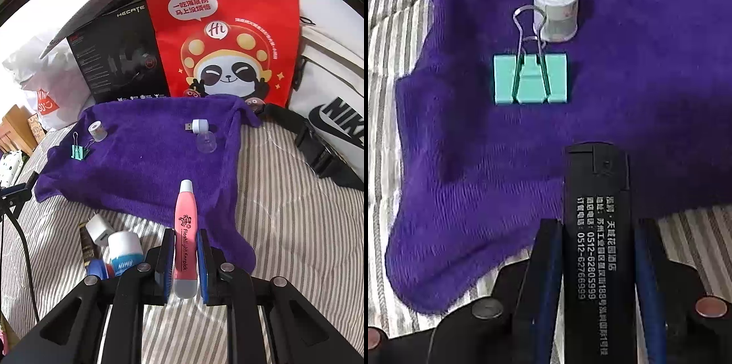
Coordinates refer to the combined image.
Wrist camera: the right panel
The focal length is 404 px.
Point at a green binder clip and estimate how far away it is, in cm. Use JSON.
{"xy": [531, 77], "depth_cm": 22.4}
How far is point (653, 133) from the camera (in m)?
0.226
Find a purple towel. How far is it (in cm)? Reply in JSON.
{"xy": [669, 65], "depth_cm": 25.6}
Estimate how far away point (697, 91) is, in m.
0.246
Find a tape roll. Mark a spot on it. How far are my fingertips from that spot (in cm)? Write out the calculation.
Where the fingertips would meet: at (595, 232), depth ~ 13.1 cm
Tape roll: at (556, 8), depth ~ 23.8 cm
Forward = object depth - fingertip depth = 23.8 - 13.1 = 10.7 cm
Right of the fingertips ~ -2.4 cm
Down from the fingertips ~ -10.7 cm
Straight-line distance = sqrt(forward**2 + right**2 + down**2) = sqrt(10.7**2 + (-2.4)**2 + (-10.7)**2) = 15.3 cm
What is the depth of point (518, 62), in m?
0.218
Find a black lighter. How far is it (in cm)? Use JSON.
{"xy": [599, 263], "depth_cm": 11.2}
